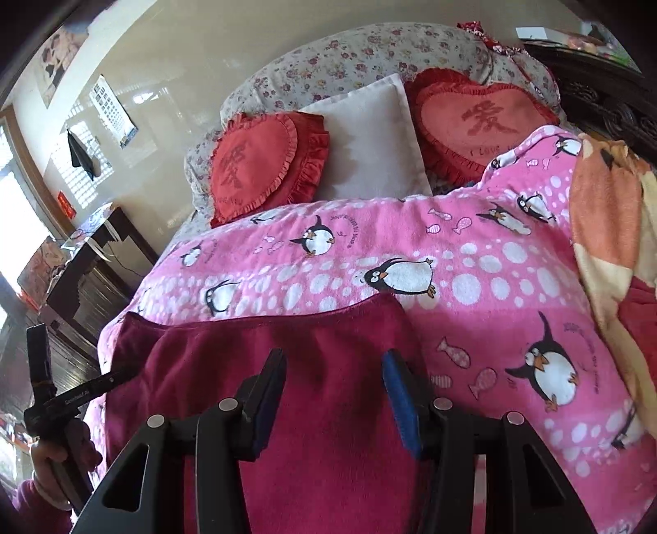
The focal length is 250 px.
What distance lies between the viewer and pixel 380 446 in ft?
0.363

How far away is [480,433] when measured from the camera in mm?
63

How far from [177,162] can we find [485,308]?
56.73 inches

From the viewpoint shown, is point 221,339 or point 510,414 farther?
point 221,339

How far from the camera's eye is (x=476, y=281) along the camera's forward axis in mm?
143

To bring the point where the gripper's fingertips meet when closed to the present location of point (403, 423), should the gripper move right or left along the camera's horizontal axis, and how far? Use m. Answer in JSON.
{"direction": "right", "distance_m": 0.025}

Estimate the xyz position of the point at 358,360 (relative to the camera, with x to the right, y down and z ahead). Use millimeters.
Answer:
(16, 40, 144)

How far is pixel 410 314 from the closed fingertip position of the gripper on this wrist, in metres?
0.059

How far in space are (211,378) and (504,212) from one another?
0.294 metres

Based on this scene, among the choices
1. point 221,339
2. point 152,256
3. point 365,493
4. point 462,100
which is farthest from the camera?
point 152,256

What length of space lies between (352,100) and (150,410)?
0.695 meters

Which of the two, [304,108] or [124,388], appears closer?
[124,388]

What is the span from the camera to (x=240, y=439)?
6.4 centimetres

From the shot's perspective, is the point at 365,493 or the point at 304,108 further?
the point at 304,108

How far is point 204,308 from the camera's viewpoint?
0.862ft

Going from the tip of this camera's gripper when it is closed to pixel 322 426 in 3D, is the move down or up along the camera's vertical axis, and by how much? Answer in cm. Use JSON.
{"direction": "down", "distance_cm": 3.7}

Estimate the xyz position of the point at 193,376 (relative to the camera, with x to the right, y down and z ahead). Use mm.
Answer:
(-112, 69, 178)

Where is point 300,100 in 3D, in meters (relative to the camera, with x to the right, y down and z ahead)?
(-0.085, -0.544, 0.568)

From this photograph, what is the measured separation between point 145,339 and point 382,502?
11.20 inches

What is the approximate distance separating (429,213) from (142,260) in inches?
80.55

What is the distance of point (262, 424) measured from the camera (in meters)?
0.075

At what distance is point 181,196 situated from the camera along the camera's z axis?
118.8 cm

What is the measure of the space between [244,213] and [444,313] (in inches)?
21.29

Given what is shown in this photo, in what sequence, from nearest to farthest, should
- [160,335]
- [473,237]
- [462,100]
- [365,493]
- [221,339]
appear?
[365,493] < [473,237] < [221,339] < [160,335] < [462,100]

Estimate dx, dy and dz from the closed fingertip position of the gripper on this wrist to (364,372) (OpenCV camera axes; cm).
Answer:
(1.8, 0.9, 1.0)

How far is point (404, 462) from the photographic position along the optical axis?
3.99 inches

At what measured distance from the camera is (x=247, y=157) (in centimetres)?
52.8
